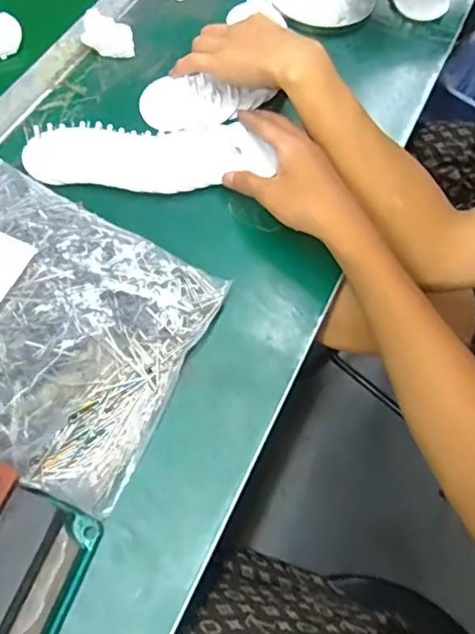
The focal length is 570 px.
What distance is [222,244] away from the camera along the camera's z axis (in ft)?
1.65

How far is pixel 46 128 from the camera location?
19.65 inches

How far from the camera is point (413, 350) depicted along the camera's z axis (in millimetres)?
448

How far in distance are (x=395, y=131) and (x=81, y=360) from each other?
0.41m

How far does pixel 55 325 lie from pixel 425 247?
30.8cm

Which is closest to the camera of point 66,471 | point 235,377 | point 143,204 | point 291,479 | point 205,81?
point 66,471

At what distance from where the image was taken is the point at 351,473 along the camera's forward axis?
1115mm

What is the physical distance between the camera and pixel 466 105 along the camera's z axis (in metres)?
1.29

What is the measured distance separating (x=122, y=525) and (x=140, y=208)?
0.26 meters

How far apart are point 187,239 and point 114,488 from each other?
0.722 feet

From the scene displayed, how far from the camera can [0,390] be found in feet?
1.30

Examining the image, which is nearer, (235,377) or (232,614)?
(235,377)

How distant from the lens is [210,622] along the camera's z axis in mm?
532

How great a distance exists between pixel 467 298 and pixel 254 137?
0.29 metres

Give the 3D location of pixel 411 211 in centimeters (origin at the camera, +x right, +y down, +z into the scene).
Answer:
(14.2, -8.8, 47.8)

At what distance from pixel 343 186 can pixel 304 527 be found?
80.4 centimetres

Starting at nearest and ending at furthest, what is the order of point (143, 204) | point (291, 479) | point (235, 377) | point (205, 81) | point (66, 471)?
point (66, 471)
point (235, 377)
point (143, 204)
point (205, 81)
point (291, 479)

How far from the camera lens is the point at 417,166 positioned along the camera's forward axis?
492 mm

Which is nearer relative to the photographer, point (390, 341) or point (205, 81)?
point (390, 341)

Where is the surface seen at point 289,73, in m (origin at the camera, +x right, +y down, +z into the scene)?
(0.043, -0.209, 0.480)

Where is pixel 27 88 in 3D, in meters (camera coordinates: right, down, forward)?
(-0.220, -0.239, 0.564)

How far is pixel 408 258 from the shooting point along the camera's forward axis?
0.49 metres

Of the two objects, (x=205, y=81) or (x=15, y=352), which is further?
(x=205, y=81)
